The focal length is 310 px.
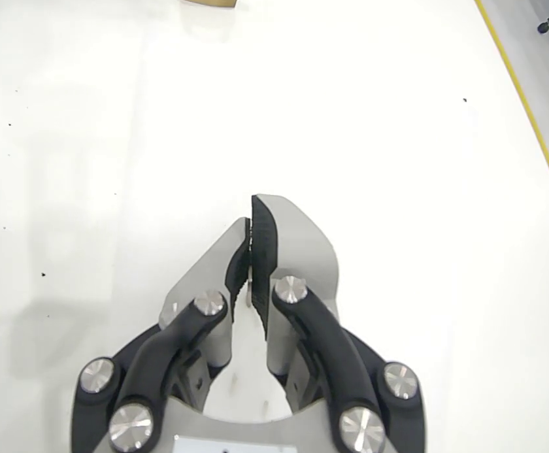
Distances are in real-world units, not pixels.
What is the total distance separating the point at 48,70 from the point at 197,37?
11.0cm

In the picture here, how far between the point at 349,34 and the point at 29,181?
285mm

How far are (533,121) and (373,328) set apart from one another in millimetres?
2103

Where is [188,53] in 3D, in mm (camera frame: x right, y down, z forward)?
(-62, -130, 221)

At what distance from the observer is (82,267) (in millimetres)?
167

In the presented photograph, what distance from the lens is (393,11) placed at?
312 millimetres

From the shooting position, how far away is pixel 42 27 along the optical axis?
0.187 m

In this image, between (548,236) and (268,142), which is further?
(548,236)

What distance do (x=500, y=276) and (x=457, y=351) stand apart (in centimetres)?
8.3

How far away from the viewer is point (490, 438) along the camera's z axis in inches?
9.49

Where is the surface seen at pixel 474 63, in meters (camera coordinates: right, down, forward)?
(0.214, -0.174, 0.339)

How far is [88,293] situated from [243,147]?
13.8cm

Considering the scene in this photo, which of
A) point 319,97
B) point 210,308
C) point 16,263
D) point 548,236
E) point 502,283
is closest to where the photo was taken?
point 210,308

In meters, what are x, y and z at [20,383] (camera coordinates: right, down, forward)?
(-0.131, 0.083, 0.144)

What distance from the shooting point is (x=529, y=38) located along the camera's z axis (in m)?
1.970

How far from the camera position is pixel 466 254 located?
27.3 cm

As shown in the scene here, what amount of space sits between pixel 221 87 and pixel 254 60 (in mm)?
40

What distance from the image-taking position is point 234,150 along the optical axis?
0.216m

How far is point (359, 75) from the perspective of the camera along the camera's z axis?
0.275m

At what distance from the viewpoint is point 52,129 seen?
0.580 feet

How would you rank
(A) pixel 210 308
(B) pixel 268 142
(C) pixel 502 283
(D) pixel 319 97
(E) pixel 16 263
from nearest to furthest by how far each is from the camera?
(A) pixel 210 308 < (E) pixel 16 263 < (B) pixel 268 142 < (D) pixel 319 97 < (C) pixel 502 283

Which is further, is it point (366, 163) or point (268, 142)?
point (366, 163)

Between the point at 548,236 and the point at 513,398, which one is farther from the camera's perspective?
the point at 548,236
